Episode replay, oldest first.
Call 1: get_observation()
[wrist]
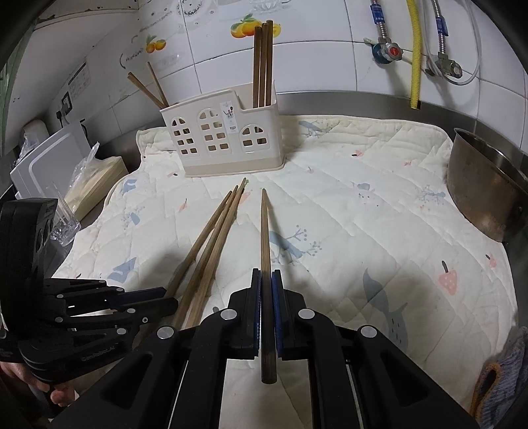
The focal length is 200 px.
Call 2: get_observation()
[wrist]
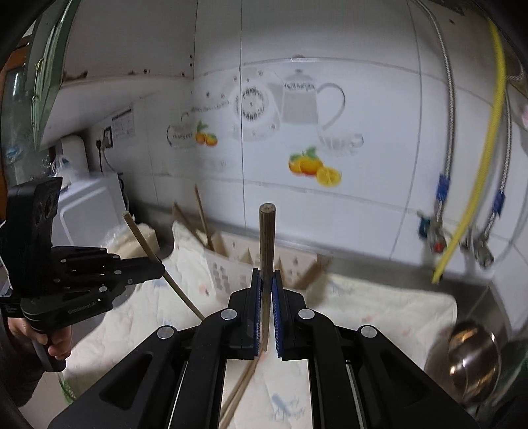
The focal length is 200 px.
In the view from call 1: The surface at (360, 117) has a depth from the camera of 12.4 inches.
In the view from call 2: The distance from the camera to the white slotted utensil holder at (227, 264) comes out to 13.0 inches.
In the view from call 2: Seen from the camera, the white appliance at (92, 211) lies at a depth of 17.6 inches.
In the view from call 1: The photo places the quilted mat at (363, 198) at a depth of 9.3 inches.
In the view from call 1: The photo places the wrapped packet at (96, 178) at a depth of 16.2 inches.
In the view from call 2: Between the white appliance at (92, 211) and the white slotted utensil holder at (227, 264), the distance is 18.8 inches.
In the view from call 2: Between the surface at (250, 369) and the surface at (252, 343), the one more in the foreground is the surface at (252, 343).
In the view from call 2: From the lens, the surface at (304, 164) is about 13.9 inches away.
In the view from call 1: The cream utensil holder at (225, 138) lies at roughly 11.7 inches from the camera.
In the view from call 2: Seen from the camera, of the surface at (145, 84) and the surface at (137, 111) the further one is the surface at (137, 111).
